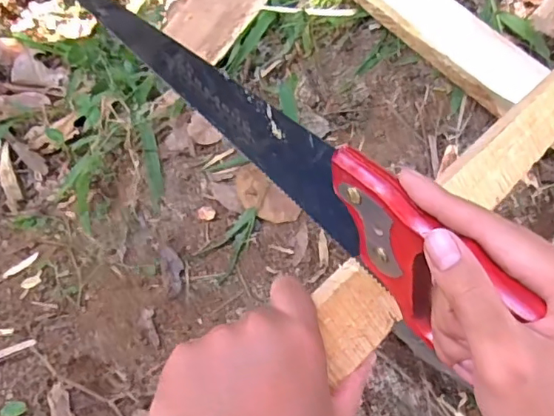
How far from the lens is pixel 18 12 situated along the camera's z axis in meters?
1.22

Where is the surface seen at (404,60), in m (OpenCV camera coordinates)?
(0.152, -0.176, 0.639)

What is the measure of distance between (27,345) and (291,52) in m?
0.45

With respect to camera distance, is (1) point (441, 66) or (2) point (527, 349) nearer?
(2) point (527, 349)

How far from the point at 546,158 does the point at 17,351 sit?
564 mm

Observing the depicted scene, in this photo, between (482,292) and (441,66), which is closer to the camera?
(482,292)

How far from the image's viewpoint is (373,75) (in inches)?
25.32

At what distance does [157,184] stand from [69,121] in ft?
0.92

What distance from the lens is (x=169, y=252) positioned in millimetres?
593

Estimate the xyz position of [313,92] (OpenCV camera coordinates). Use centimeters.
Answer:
(4.7, -14.3, 68.2)

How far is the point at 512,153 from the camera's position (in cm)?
41.4

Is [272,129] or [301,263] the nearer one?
[272,129]

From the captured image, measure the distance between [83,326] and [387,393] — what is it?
0.30 m

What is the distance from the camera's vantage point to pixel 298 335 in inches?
12.43

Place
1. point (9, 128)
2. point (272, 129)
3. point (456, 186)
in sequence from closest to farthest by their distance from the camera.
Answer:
point (272, 129) < point (456, 186) < point (9, 128)

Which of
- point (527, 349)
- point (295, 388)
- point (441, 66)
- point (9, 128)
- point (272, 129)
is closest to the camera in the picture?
point (527, 349)

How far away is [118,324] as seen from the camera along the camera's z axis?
0.55 metres

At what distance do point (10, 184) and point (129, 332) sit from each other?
34.8cm

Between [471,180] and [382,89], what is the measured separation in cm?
26.1

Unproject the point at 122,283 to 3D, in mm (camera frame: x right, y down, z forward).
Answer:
(-153, 76, 580)

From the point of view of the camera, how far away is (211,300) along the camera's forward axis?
55.1 centimetres

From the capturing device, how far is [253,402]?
0.979 ft

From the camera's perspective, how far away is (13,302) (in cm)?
59.6
